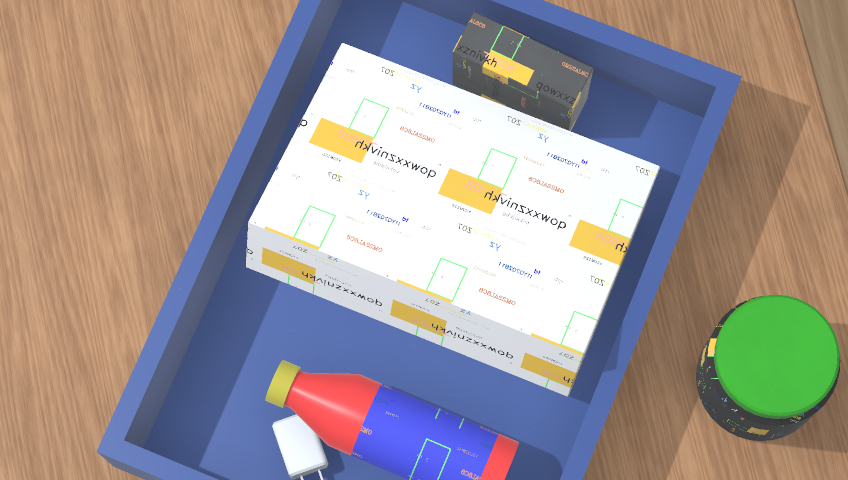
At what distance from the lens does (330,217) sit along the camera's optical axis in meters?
1.396

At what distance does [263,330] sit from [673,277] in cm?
28.9

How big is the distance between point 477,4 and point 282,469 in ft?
1.143

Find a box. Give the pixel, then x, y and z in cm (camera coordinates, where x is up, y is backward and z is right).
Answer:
(520, 72), at (11.4, -144.4, 6.6)

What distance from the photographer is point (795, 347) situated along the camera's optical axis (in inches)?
54.23

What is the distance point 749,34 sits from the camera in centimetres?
152.8

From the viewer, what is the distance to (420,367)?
1470 millimetres

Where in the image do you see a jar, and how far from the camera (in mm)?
(768, 367), 1375 mm

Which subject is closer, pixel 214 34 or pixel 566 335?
pixel 566 335

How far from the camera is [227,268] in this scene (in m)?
1.489

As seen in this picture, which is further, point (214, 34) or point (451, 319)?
point (214, 34)

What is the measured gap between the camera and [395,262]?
1385mm

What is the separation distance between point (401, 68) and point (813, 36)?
85.0 centimetres

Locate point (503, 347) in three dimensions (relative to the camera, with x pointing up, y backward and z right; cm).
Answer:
(-7.1, -139.5, 5.2)

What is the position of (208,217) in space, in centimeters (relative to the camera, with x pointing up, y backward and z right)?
(1.5, -142.3, -14.4)

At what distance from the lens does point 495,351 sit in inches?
55.25

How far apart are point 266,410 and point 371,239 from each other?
157 mm

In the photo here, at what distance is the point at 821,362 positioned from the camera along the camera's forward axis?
1375mm

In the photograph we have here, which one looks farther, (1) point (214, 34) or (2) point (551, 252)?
(1) point (214, 34)
